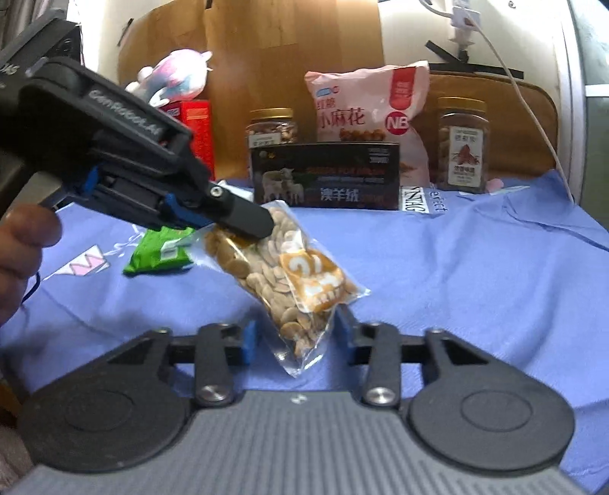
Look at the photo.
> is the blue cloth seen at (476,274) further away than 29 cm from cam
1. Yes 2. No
2
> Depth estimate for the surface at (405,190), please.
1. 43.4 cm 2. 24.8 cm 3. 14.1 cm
1
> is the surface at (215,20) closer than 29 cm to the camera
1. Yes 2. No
2
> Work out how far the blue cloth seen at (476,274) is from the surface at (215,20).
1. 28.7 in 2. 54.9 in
1
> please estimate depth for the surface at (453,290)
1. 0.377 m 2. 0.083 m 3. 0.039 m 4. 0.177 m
4
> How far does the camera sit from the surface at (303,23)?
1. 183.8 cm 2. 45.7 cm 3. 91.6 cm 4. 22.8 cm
2
